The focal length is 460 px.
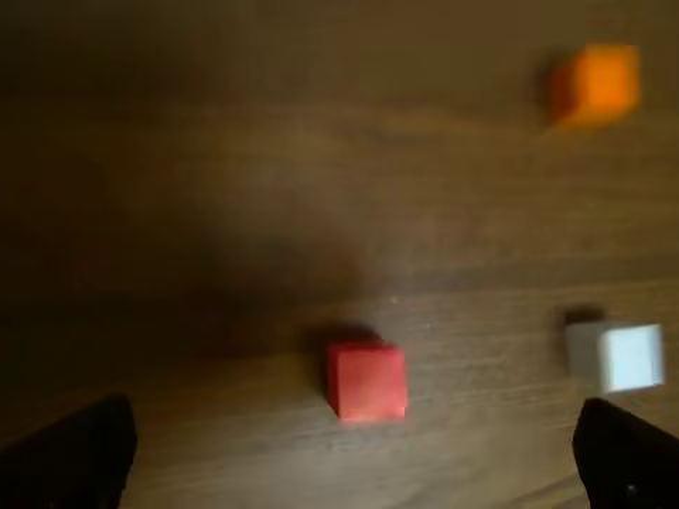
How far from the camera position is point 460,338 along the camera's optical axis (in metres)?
0.21

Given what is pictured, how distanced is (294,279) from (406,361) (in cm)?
6.1

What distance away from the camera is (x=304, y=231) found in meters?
0.20

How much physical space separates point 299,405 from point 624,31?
0.26 meters

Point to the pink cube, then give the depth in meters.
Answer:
(367, 381), 0.176 meters

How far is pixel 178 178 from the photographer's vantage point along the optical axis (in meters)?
0.19

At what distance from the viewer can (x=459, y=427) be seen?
204 millimetres

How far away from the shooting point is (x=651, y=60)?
24.6 cm

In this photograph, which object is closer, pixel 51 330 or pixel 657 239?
pixel 51 330

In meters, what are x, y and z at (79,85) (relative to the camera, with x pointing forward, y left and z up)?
(0.192, 0.108, 0.070)

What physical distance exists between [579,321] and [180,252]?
0.19 metres

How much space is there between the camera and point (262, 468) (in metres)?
0.19

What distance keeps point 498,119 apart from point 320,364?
0.15 meters

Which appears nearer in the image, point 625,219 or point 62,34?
point 62,34

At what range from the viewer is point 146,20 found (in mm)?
200

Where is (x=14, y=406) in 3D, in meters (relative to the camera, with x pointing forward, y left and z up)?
(0.175, 0.123, -0.058)

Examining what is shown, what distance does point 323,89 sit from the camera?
0.697ft

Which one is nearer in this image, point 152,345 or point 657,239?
point 152,345
